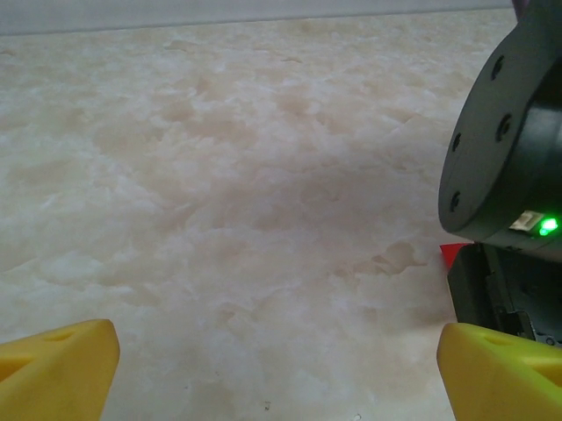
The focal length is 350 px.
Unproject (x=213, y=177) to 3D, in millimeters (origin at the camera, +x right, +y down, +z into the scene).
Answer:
(-59, -34, 332)

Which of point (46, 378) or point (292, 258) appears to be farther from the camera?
point (292, 258)

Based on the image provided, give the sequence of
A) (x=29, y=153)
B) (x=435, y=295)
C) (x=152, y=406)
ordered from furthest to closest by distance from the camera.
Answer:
(x=29, y=153) > (x=435, y=295) > (x=152, y=406)

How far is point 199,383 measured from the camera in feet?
0.739

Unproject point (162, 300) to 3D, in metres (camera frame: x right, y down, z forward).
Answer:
(-0.084, 0.065, 0.257)

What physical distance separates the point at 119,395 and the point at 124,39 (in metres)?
0.449

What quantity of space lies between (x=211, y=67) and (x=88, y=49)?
0.552 feet

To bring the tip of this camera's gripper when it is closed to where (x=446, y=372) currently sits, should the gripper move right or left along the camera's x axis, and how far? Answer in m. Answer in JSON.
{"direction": "right", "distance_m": 0.045}

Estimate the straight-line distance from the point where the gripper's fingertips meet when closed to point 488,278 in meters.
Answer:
0.133

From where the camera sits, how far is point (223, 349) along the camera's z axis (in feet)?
0.783

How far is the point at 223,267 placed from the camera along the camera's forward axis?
0.276 meters

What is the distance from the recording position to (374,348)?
24.5 centimetres

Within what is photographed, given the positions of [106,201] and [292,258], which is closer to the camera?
[292,258]

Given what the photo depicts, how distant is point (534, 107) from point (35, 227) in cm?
33.7

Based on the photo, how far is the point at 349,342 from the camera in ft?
0.809

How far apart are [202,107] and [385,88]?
0.232 meters

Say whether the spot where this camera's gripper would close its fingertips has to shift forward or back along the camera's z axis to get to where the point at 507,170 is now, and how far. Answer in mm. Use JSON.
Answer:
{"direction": "back", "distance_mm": 18}

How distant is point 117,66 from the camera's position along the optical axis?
17.05 inches

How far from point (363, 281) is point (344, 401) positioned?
3.54 inches

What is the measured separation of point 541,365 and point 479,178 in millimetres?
44

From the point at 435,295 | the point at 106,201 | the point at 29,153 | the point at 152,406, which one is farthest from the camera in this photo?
the point at 29,153

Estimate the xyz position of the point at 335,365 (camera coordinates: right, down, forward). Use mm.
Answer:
(42, 105, 237)

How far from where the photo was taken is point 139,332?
242 mm

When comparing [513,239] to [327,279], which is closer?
[513,239]

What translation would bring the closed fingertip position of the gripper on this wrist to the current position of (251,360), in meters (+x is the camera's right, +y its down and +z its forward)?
(-0.017, 0.066, 0.142)

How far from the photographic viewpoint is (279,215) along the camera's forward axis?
1.018 feet

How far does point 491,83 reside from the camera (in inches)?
3.79
